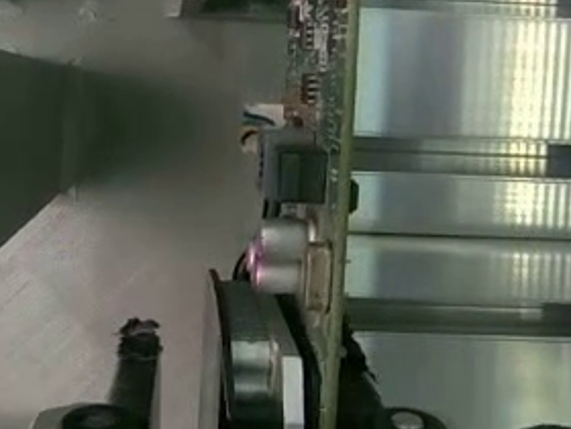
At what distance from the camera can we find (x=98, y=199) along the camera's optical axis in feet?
0.62

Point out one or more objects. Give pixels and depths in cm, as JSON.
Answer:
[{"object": "gpu", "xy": [327, 94], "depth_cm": 11.8}]

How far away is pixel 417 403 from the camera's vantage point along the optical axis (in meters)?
0.21

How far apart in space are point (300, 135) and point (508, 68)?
0.309 feet

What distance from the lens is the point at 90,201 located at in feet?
0.61

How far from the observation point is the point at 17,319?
19.0 cm

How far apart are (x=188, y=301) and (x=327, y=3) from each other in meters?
0.10

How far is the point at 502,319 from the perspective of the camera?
8.26 inches

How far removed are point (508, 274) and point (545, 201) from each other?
0.80 inches

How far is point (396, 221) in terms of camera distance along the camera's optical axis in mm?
203

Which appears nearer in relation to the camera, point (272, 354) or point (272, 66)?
point (272, 354)

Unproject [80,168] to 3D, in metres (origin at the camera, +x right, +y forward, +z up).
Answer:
(-0.048, 0.186, 0.011)

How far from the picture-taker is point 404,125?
7.86 inches

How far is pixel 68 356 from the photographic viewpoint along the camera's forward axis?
19.3 cm

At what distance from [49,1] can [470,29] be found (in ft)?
0.33

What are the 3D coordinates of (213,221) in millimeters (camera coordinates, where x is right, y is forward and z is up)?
(-17, 192, -2)

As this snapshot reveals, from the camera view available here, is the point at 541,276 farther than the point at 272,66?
Yes
